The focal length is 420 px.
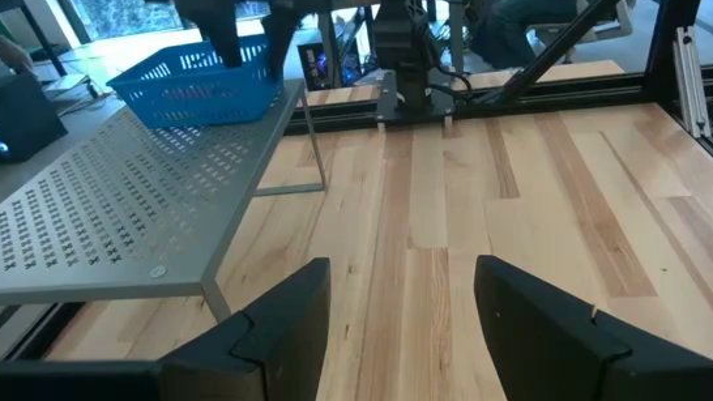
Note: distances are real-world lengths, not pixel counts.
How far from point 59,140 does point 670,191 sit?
3.862 meters

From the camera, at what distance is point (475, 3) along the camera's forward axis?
1.804 m

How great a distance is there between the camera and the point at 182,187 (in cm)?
33.7

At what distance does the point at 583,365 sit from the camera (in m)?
0.062

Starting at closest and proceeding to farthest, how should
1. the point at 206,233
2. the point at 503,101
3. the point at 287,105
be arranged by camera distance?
the point at 206,233, the point at 287,105, the point at 503,101

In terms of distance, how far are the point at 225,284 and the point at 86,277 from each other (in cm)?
20.7

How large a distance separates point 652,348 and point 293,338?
0.179 ft

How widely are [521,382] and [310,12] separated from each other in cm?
35.2

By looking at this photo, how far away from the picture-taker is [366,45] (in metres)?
2.929

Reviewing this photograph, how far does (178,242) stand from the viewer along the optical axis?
277 millimetres

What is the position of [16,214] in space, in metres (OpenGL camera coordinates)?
(-0.274, -0.012, -0.345)

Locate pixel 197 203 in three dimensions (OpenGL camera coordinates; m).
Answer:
(-0.116, -0.002, -0.313)

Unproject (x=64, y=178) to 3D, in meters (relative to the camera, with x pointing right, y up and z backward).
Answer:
(-0.265, 0.020, -0.388)

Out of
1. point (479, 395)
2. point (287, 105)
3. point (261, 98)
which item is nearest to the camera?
point (479, 395)

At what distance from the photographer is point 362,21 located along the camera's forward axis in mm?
2871

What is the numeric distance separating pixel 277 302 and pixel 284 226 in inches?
18.11

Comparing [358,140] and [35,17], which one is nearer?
[358,140]

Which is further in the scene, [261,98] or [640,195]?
[640,195]

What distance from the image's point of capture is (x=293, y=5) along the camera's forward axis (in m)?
0.365

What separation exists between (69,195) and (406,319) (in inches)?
12.13

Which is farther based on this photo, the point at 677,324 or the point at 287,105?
the point at 287,105

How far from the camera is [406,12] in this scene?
58.1 centimetres

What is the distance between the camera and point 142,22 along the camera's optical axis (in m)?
4.619
